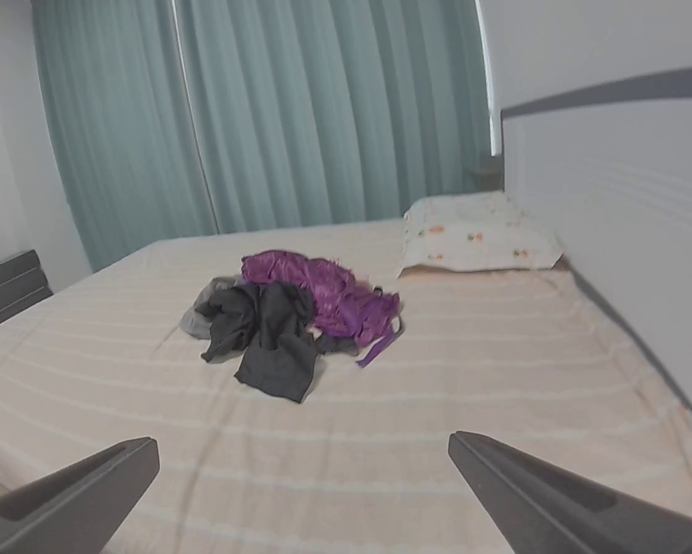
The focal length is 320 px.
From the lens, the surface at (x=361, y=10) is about 138cm away.
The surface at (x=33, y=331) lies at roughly 78cm from the camera.
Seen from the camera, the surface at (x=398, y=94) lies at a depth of 155cm.
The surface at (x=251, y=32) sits 149cm from the camera.
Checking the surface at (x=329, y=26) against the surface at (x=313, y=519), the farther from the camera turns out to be the surface at (x=329, y=26).
